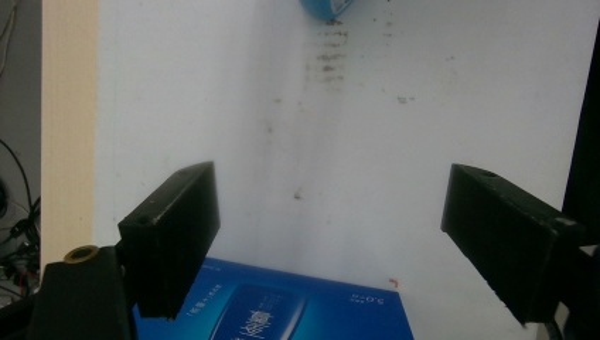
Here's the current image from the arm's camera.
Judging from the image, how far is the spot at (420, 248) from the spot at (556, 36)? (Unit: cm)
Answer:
23.3 centimeters
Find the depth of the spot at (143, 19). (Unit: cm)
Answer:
33.9 centimeters
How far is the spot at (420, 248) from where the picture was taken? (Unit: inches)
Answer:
12.2 inches
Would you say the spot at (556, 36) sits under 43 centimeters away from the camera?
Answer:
Yes
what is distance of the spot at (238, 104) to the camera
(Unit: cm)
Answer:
32.9 centimeters
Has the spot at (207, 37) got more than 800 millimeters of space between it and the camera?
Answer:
No
